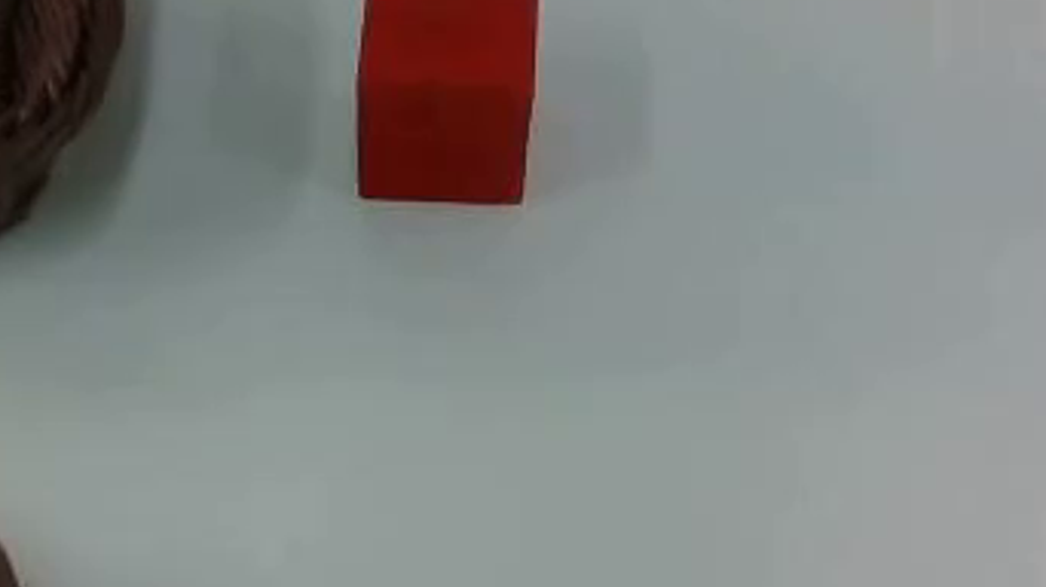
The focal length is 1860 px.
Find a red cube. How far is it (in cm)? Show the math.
Position in the image: (454, 25)
Edge pixels: (359, 77), (533, 84)
Span in the image = √((533 − 359)² + (84 − 77)²) = 174 px
Actual span ≈ 4.8 cm
Depth = focal length × actual span / span in the image = 1860 × 4.8 / 174 = 51.3 cm
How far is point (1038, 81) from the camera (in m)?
0.57
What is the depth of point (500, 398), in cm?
50.9
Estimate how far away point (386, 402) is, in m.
0.51
